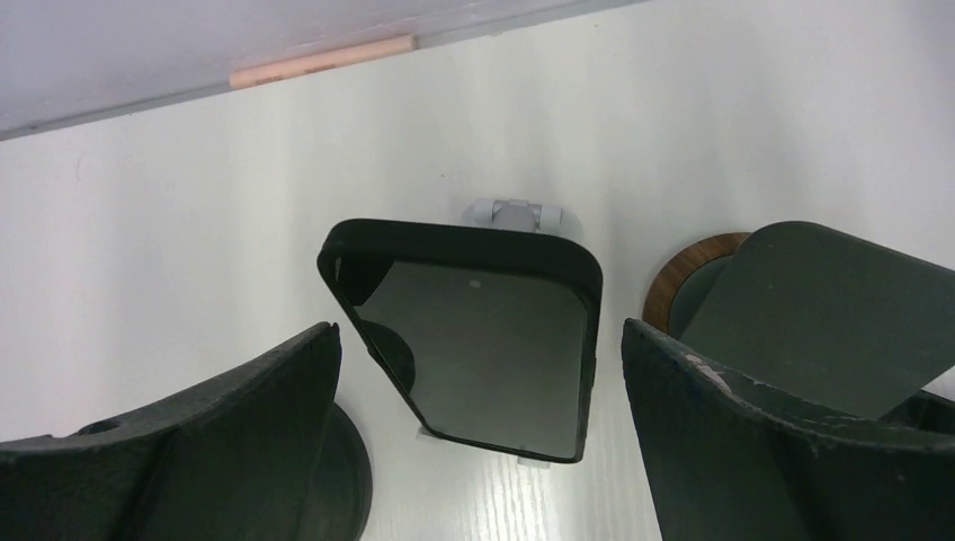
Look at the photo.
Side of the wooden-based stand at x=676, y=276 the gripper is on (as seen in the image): left
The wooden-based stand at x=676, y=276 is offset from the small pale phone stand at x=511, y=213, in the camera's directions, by 81 mm right, 30 mm down and 5 mm forward.
